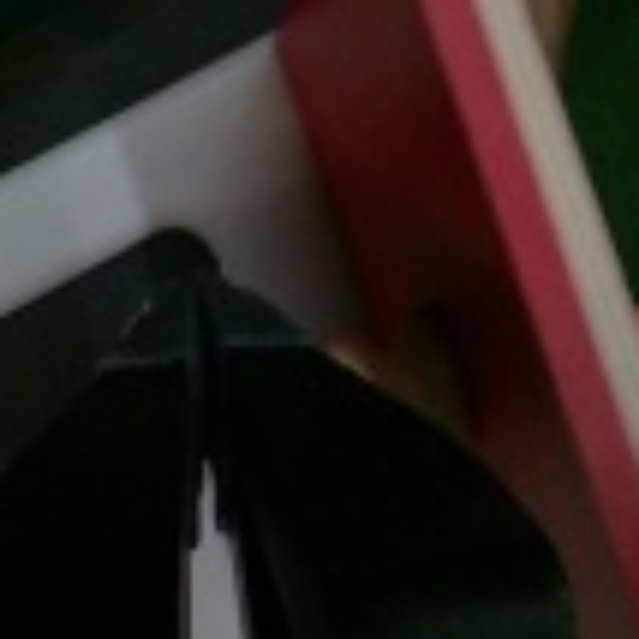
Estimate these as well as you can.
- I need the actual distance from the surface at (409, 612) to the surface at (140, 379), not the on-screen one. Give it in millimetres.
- I'd say 43 millimetres.
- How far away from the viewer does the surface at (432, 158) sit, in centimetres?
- Roughly 12.9 centimetres from the viewpoint.
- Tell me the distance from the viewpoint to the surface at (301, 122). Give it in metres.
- It's 0.198 metres away.
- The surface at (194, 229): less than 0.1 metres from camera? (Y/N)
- N
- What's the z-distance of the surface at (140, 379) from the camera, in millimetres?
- Somewhere near 107 millimetres.
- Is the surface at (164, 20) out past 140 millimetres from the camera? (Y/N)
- Y
